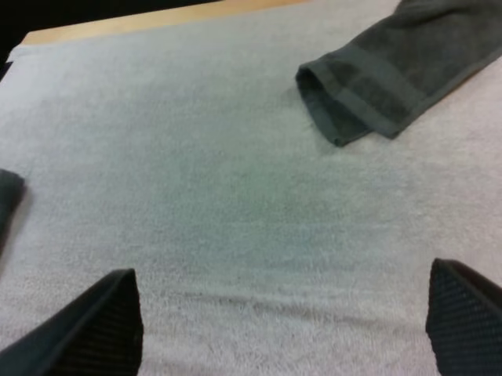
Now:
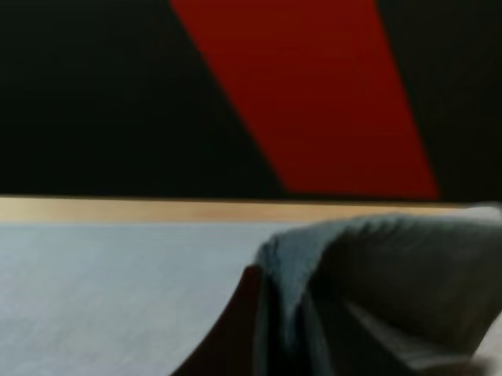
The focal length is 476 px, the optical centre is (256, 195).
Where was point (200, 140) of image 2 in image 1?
out of view
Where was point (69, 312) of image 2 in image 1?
[207, 71]
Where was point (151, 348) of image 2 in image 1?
[266, 83]
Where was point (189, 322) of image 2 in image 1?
[294, 63]
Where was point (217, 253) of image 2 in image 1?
[318, 15]
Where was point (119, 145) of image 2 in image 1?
out of view
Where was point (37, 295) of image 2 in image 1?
[185, 64]
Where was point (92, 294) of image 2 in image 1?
[222, 57]
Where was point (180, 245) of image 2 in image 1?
[288, 15]
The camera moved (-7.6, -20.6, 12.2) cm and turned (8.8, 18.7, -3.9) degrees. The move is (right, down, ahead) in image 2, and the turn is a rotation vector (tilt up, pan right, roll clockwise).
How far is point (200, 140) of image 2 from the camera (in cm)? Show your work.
Same point in image 1: out of view, so can't triangulate
Estimated depth ≈ 87.4 cm
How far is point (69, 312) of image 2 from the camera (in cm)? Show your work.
Same point in image 1: (207, 71)
Lens distortion: small
Without the rotation = (207, 71) rotated by (-8.8, -18.7, 3.9) degrees = (49, 131)
Disparity in y = 131 - 312 = -181 px
Pixels from centre = 131 - 195 = -64 px
Depth = (focal length * move down - pixels from centre * move ahead) / disparity = (476 * (-20.6) - (-64) * 12.2) / (-181) = (-9805.6 - (-780.8)) / (-181) = -9024.8 / (-181) = 49.9 cm
